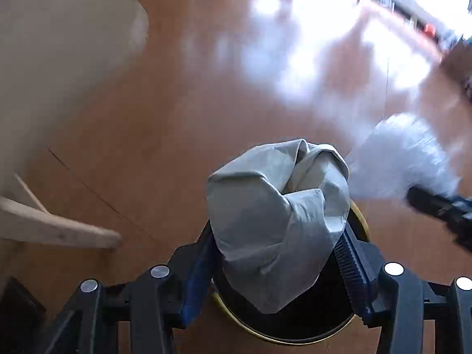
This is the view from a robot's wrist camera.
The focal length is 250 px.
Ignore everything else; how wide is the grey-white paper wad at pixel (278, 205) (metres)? 0.055 m
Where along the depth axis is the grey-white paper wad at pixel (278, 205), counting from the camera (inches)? 3.5 in
